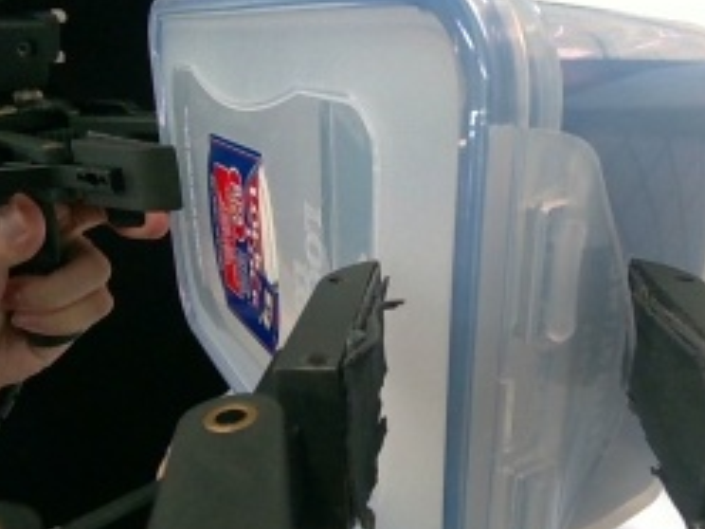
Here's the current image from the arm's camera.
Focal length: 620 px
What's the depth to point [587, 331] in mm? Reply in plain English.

The camera is separated from point [587, 331] by 94 millimetres.

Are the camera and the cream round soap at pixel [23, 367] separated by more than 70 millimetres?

The camera can't see the cream round soap from here.

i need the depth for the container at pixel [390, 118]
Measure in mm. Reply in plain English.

From the lens, the container at pixel [390, 118] is about 108 millimetres away.

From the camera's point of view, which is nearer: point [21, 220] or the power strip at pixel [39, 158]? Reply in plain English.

The camera can't see the power strip from here.

